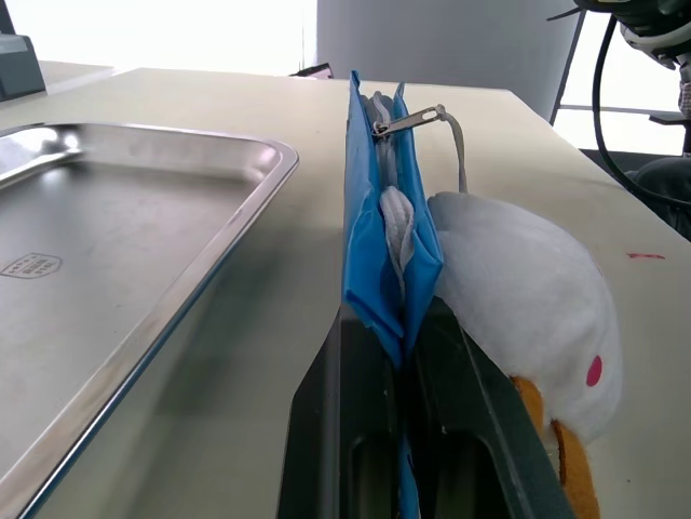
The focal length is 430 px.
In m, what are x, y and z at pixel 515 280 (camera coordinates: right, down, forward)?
(0.039, 0.005, 0.098)

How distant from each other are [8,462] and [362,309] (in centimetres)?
12.3

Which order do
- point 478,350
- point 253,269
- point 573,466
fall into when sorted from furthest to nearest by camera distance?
1. point 253,269
2. point 573,466
3. point 478,350

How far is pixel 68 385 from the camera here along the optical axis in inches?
5.76

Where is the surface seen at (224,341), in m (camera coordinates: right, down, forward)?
(-0.048, 0.032, 0.164)

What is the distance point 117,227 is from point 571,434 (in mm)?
241

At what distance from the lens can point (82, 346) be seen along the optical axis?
0.532 feet

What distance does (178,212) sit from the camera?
0.848 ft

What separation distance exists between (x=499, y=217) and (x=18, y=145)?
1.078ft

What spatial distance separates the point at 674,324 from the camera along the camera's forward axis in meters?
0.183

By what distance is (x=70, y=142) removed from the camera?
32.0 centimetres

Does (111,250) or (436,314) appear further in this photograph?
(111,250)

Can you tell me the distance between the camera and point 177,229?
9.51 inches

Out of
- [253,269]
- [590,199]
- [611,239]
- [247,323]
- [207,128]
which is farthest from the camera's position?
[207,128]

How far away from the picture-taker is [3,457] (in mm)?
124

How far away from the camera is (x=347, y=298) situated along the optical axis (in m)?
0.075

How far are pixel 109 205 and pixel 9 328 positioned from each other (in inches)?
4.50

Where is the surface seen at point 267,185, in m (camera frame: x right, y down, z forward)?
(-0.044, -0.040, 0.238)

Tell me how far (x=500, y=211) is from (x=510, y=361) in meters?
0.043

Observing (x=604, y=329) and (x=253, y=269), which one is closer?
(x=604, y=329)

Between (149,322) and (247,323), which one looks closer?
(149,322)

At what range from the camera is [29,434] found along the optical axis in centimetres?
13.0

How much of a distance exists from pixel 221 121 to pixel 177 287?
31.1 cm
